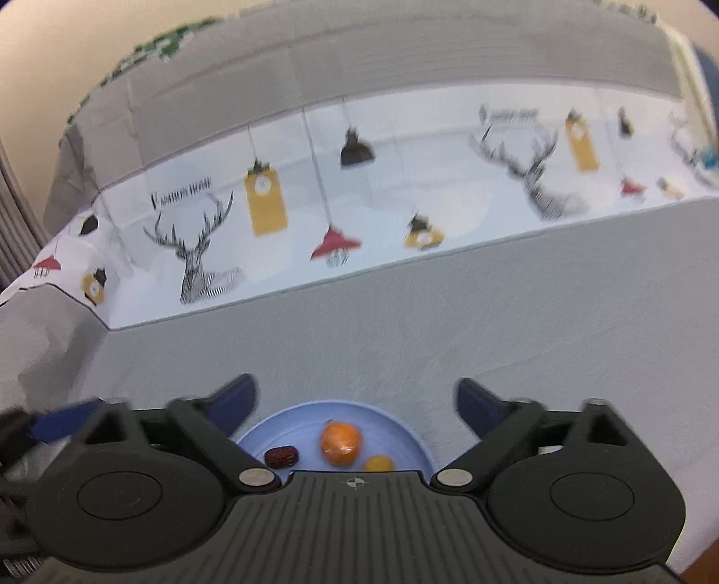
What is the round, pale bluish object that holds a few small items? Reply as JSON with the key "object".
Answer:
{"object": "plate"}
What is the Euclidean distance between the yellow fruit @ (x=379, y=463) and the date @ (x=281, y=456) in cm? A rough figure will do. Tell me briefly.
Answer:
About 9 cm apart.
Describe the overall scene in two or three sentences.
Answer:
A black gripper reaches over a grey cloth-like surface toward a round dish holding a few small food-like items. Behind it is a white strip of fabric printed with deer, lamps and other small motifs, with plain grey fabric above it. Part of a beige wall shows at the top left.
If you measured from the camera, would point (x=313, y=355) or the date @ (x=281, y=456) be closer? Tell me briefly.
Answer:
The date @ (x=281, y=456) is closer to the camera.
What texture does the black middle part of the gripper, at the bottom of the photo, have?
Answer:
It has a ribbed texture of parallel ridges.
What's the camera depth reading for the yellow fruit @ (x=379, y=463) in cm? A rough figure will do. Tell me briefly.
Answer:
25 cm or so.
